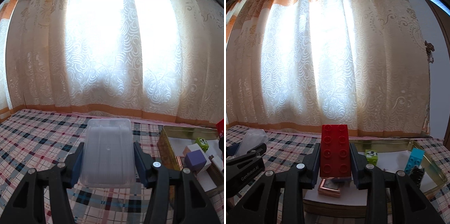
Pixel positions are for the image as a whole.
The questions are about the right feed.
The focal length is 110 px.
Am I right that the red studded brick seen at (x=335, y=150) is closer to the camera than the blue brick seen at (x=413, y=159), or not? yes
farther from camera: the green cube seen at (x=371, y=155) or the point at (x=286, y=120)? point at (x=286, y=120)
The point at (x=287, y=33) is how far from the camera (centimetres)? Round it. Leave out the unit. 32
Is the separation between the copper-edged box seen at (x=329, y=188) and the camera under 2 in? no
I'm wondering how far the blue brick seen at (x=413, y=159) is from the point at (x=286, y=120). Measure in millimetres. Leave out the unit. 505
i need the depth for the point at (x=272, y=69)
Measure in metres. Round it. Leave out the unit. 0.37
